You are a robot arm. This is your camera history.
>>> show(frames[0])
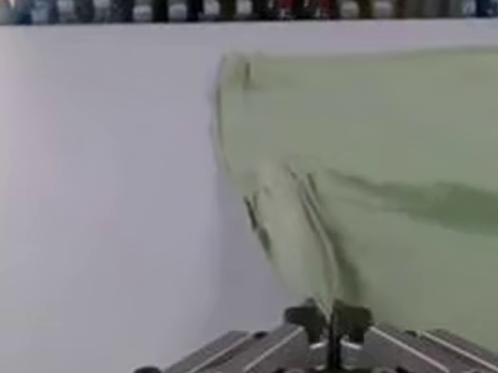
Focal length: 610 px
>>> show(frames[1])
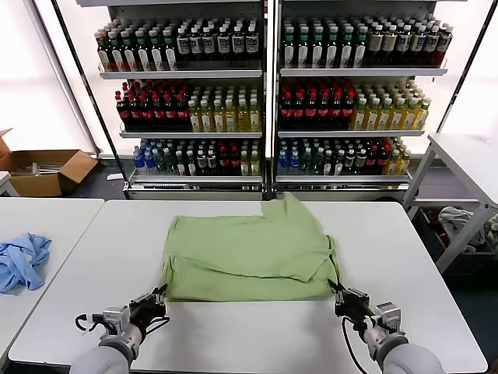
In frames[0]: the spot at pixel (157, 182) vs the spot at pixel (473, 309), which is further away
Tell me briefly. The spot at pixel (157, 182).
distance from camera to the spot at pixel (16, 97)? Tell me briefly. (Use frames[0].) 0.442 m.
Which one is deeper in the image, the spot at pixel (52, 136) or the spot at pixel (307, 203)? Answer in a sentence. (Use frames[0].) The spot at pixel (52, 136) is more distant.
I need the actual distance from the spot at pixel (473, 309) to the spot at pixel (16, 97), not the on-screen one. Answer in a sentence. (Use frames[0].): That's roughly 0.341 m.
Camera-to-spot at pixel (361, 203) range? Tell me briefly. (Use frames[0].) Looks like 0.324 m.
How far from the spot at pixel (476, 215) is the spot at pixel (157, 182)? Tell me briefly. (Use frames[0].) Looks like 0.177 m.
